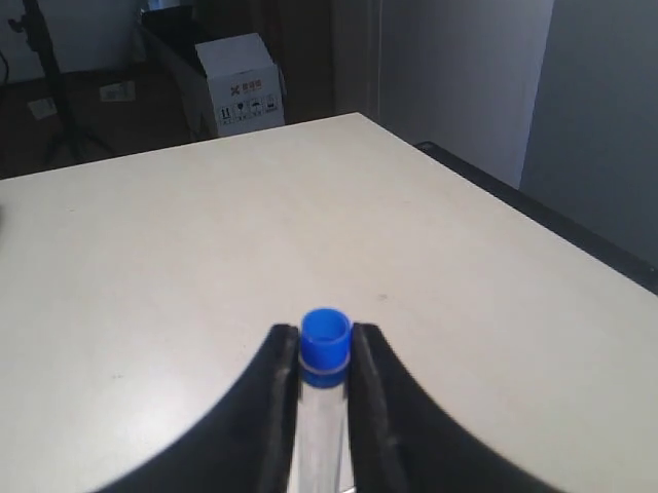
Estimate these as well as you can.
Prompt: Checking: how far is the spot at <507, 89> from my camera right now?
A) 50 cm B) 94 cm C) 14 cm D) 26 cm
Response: B

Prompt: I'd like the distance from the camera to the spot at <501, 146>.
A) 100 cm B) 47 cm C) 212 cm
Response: A

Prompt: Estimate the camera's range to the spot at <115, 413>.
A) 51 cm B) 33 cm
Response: B

